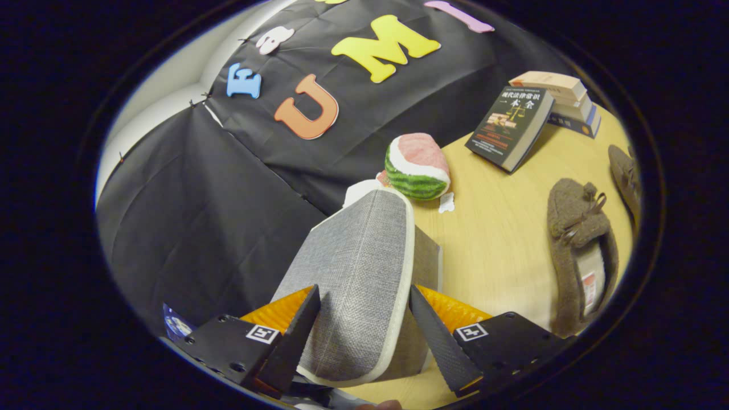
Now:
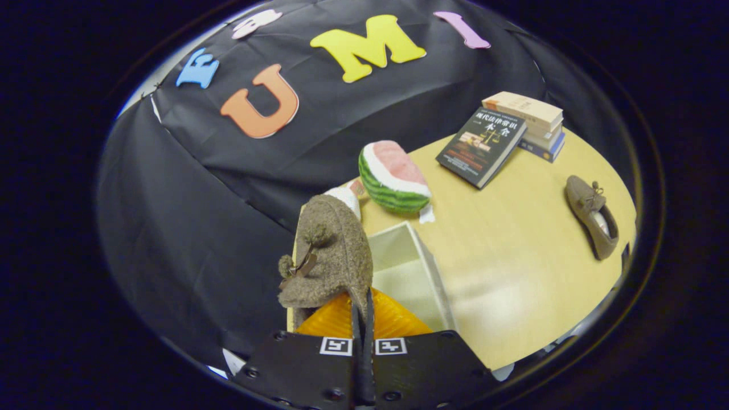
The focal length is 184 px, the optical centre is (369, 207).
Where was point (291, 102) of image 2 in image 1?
[332, 106]
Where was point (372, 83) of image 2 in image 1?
[399, 81]
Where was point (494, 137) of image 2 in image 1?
[519, 112]
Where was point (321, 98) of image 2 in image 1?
[357, 100]
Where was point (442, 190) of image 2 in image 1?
[469, 177]
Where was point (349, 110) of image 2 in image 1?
[384, 108]
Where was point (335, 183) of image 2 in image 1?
hidden
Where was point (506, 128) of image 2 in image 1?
[530, 101]
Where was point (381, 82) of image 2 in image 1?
[407, 78]
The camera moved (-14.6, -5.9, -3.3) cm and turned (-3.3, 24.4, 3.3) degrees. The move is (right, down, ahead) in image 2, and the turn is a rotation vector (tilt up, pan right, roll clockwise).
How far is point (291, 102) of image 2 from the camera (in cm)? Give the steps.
Same point in image 1: (332, 106)
Lens distortion: too large to triangulate
Depth ~ 53.2 cm
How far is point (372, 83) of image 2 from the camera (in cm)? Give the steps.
Same point in image 1: (399, 81)
Lens distortion: too large to triangulate
Depth ~ 51.4 cm
